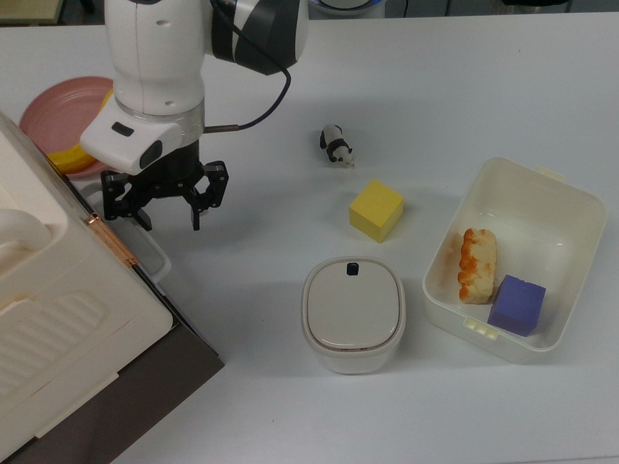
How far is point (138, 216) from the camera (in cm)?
70.6
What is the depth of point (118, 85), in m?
0.555
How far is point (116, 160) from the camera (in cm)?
55.2
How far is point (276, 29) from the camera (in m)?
0.572
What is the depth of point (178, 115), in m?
0.571
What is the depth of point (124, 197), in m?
0.701
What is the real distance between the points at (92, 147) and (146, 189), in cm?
12.8
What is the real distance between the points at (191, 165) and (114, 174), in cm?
9.3
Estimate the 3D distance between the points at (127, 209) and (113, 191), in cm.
3.7
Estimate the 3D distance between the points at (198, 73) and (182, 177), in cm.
13.7
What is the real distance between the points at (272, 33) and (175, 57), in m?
0.101
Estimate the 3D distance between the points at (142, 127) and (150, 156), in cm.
2.9
